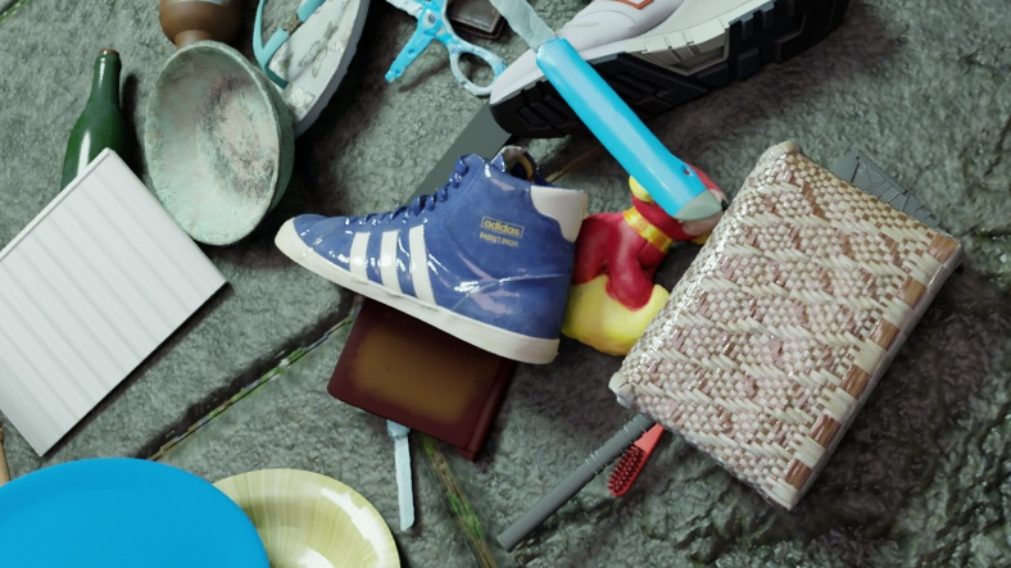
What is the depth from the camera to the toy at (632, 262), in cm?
75.7
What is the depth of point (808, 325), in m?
0.655
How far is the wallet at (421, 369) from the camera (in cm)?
80.1
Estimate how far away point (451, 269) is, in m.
0.736
